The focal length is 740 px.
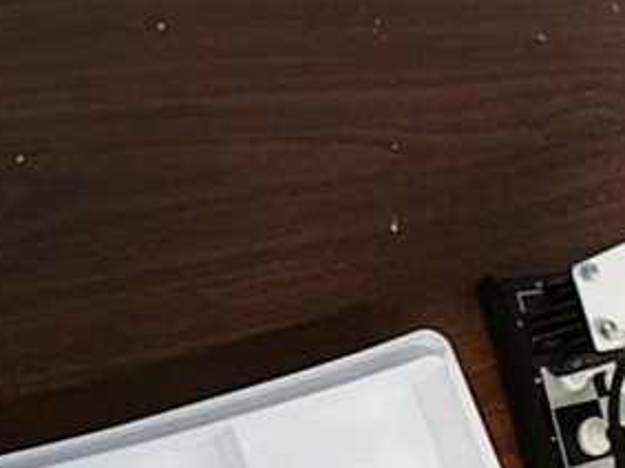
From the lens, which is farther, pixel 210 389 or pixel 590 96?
pixel 590 96

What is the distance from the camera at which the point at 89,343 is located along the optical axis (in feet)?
1.061

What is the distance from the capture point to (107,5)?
1.374 feet

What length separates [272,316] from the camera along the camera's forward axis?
357mm

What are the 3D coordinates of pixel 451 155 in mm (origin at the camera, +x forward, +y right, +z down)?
(440, 84, -47)

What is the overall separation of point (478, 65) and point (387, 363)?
25.1 cm

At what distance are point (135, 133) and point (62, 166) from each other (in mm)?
44

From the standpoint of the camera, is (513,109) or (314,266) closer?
(314,266)

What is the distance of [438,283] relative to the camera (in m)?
0.395

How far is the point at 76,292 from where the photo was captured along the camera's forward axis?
13.08 inches

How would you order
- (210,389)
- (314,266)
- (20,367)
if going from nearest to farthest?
(20,367), (210,389), (314,266)

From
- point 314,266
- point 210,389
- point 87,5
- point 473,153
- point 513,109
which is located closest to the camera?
point 210,389

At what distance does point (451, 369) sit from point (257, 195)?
0.447 feet

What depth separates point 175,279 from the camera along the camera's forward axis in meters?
0.351

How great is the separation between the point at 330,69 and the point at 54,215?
19.1 centimetres

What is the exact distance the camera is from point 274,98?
42.0 cm

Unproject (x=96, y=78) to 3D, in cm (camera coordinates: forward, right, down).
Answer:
(39.1, -11.8, -8.6)

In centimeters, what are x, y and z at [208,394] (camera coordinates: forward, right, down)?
(33.0, -4.6, 7.3)

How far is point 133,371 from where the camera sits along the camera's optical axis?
324 millimetres

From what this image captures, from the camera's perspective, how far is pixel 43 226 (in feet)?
1.122

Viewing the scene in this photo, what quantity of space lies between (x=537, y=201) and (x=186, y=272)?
0.222 m

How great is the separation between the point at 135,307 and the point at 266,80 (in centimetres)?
16.1

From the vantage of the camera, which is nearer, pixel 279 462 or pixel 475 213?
pixel 279 462
